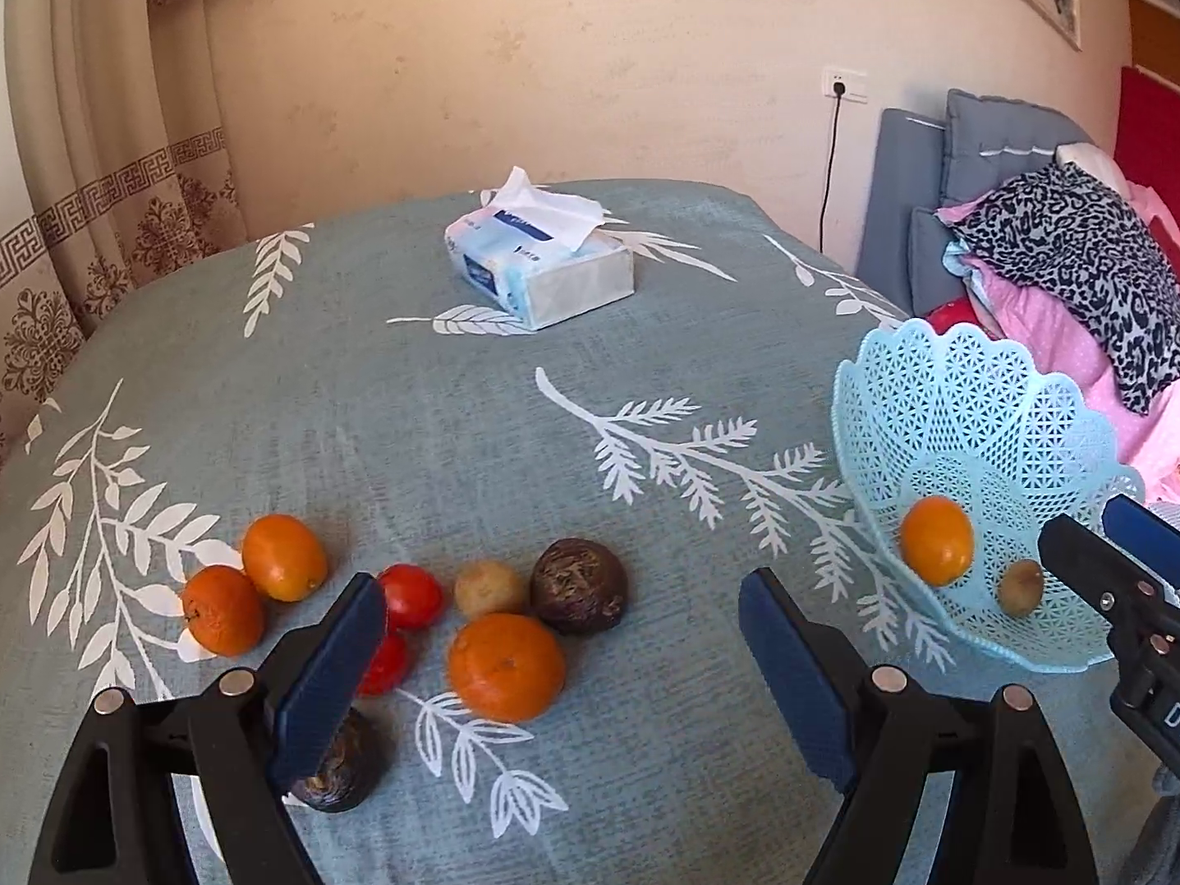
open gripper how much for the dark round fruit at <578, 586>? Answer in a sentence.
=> The true width of the dark round fruit at <578, 586> is 3.7 cm.
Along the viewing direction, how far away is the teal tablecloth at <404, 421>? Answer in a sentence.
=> In this image, the depth of the teal tablecloth at <404, 421> is roughly 27.4 cm.
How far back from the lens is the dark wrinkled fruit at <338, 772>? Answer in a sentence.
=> The depth at the dark wrinkled fruit at <338, 772> is 13.0 cm.
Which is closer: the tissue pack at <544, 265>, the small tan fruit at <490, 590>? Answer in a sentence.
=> The tissue pack at <544, 265> and the small tan fruit at <490, 590> differ in depth, and the closer of them is the small tan fruit.
